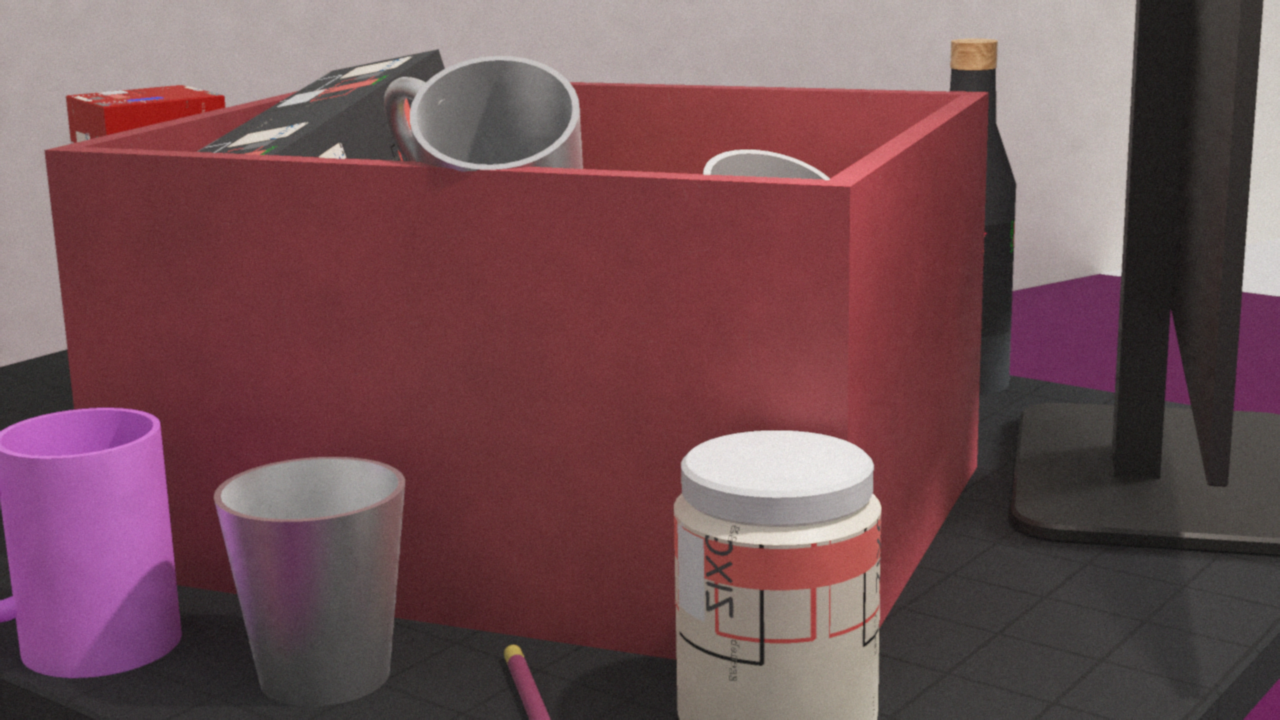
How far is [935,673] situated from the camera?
773 mm

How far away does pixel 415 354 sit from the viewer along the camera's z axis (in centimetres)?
80.0

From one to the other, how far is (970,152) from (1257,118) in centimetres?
512.1

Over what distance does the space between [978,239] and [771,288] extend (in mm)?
287

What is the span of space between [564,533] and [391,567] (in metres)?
0.084

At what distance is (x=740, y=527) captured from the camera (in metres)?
0.674

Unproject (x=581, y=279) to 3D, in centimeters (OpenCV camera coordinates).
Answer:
(-2.5, -3.5, 75.9)

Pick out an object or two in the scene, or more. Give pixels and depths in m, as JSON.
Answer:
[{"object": "jar", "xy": [777, 579], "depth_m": 0.671}]

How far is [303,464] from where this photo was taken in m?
0.794

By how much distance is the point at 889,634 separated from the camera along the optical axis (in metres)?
0.813

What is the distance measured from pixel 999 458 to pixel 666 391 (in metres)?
0.355

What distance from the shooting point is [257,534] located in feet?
2.382

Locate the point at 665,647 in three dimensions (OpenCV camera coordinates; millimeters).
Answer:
(12, 130, 793)

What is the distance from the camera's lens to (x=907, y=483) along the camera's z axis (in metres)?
0.853

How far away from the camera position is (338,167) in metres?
0.789

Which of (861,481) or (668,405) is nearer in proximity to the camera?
(861,481)

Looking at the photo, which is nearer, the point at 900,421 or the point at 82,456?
the point at 82,456
